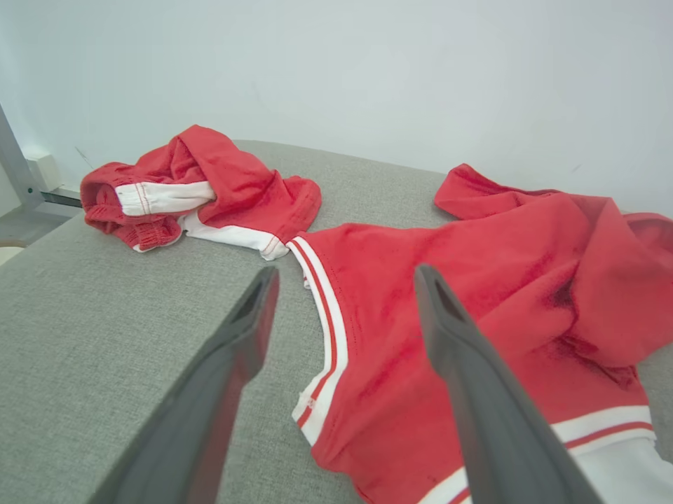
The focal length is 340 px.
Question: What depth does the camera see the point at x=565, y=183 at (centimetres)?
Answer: about 60.3 centimetres

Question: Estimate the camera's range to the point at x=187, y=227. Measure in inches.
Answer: about 12.1 inches

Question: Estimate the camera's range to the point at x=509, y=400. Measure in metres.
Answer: about 0.068 metres

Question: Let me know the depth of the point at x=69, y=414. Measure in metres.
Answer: about 0.189 metres

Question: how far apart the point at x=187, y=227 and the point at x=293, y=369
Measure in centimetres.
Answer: about 17.0 centimetres

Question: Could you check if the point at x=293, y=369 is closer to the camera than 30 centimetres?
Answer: yes

